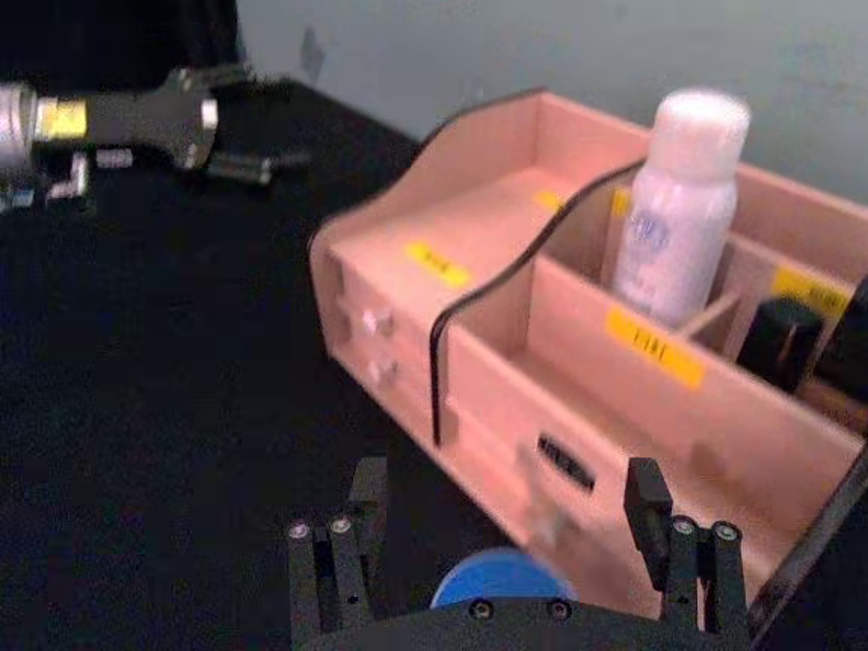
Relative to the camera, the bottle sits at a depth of 24 cm.
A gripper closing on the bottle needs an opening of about 4 cm.
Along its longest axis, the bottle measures 10 cm.
